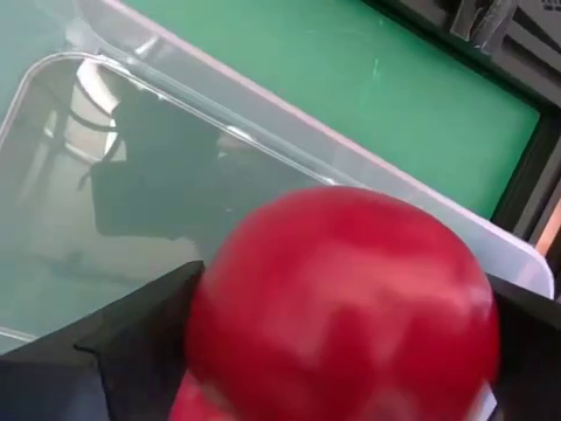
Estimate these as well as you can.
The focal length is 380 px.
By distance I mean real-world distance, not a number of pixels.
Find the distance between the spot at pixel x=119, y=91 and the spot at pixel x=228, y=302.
I get 11.0 centimetres.

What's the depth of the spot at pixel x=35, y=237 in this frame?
Around 15.4 centimetres.

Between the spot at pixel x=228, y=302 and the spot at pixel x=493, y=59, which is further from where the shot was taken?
The spot at pixel x=493, y=59, it's more distant.

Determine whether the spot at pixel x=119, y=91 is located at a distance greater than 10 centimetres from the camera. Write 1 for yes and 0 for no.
1

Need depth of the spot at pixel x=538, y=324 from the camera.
Maybe 7.2 centimetres.

